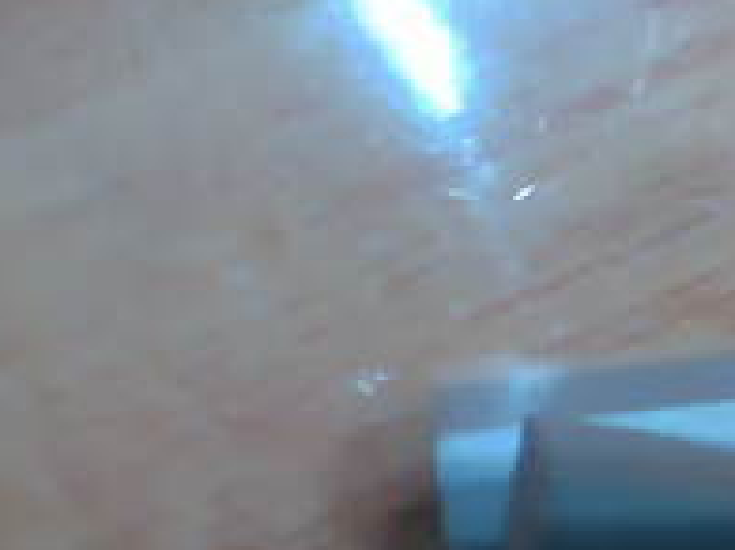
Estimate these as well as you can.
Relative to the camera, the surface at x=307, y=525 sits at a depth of 30 cm.
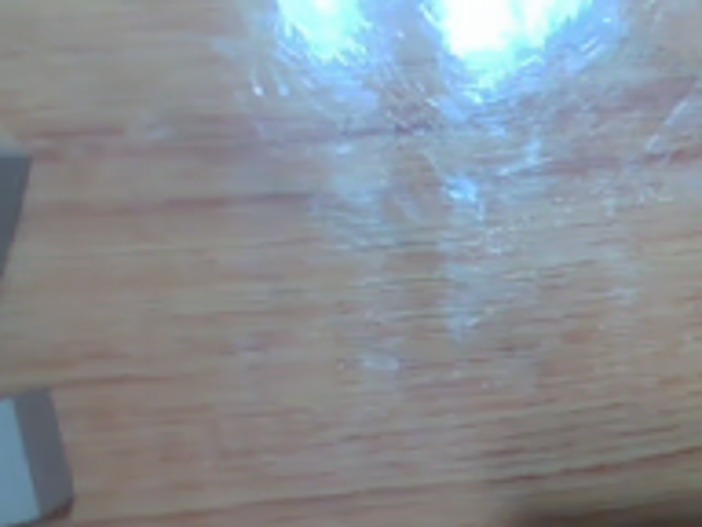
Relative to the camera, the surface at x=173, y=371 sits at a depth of 43 cm.
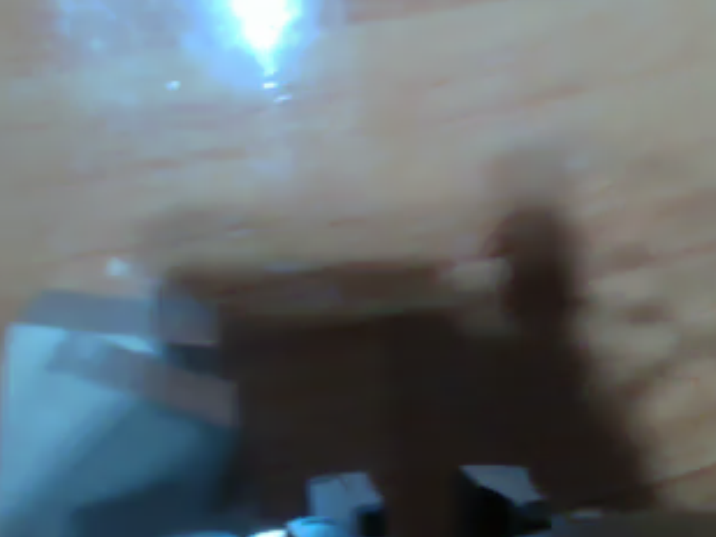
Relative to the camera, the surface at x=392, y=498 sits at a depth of 37 cm.
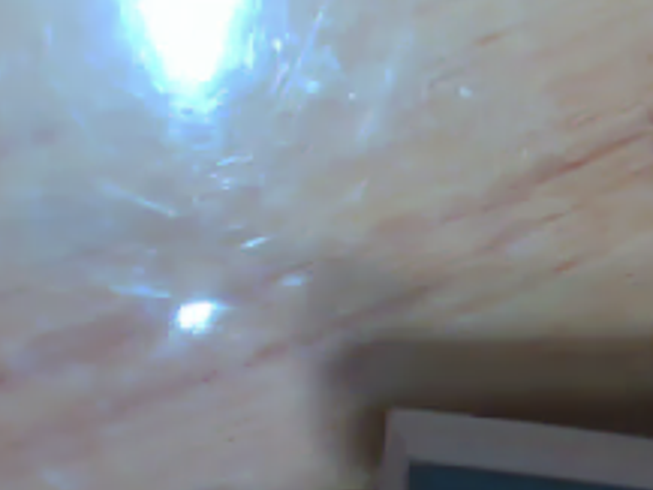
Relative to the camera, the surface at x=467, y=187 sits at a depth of 30 cm.
